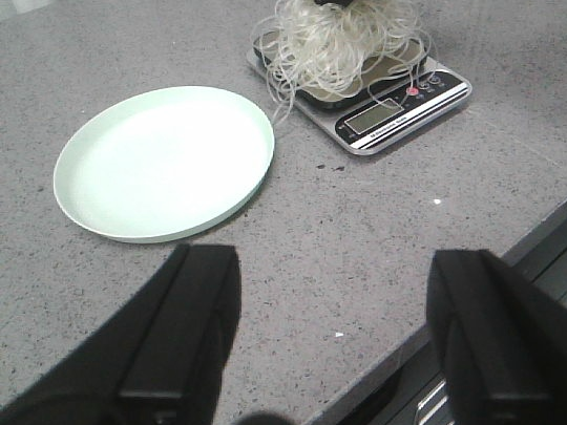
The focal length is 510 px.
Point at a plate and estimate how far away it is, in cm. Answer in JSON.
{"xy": [163, 165], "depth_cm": 45.2}
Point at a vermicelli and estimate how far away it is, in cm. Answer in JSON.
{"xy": [336, 33], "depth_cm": 45.7}
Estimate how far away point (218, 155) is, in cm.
45.7
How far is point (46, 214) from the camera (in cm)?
42.4
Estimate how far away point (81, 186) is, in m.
0.43
